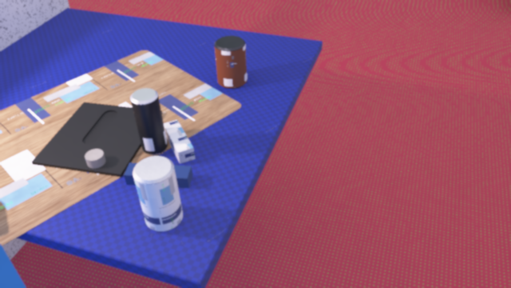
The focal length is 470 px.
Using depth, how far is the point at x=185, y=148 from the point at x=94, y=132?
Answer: 0.23 meters
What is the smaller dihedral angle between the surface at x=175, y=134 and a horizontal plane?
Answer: 0 deg
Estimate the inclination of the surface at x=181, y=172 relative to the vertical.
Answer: 90 deg
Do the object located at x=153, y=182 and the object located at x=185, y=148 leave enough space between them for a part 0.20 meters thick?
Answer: nope
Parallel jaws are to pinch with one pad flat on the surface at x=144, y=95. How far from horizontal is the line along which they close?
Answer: 90 deg
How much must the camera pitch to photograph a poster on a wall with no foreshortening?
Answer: 39 deg
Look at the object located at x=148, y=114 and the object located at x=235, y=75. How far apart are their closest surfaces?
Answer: 0.23 meters
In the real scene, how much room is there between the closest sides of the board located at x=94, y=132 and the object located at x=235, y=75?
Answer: 0.17 meters
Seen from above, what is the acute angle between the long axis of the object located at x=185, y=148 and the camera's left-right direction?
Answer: 65 deg
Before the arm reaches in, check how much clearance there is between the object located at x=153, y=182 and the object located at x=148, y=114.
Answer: 0.14 meters
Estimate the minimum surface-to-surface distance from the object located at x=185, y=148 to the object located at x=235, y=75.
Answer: 0.19 meters
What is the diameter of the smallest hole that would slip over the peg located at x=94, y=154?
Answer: 0.04 meters
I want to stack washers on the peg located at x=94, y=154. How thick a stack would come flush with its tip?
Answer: 0.02 meters
